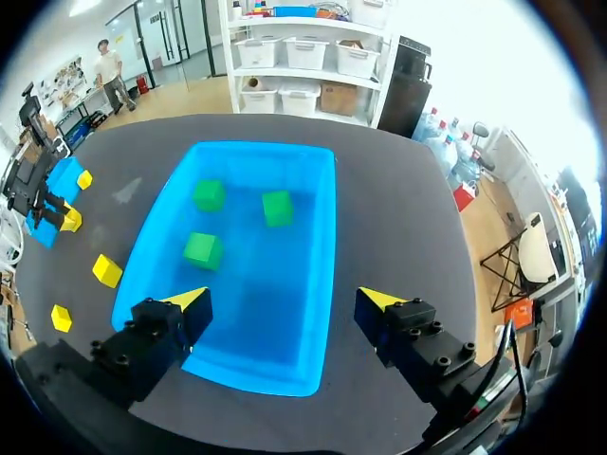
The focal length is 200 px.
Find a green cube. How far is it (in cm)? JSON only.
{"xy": [277, 203], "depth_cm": 21.4}
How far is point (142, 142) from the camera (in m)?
0.356
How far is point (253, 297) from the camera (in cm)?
18.9
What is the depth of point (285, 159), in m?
0.219
